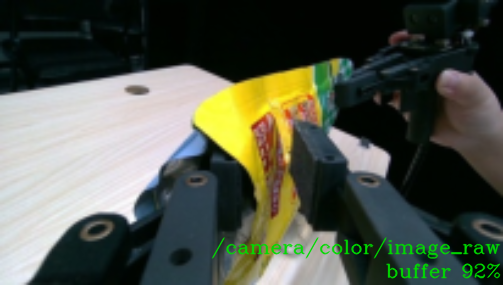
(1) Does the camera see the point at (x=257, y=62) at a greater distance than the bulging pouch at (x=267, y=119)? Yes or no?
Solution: yes
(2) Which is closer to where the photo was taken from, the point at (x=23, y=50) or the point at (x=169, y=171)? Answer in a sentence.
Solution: Pretty sure it's the point at (x=169, y=171).
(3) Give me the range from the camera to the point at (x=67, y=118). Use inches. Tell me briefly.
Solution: Estimated at 16.3 in.
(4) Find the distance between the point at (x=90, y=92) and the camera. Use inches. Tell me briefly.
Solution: 19.8 in from the camera.
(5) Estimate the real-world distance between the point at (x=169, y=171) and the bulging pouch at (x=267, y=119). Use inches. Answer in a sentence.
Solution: I get 1.9 in.
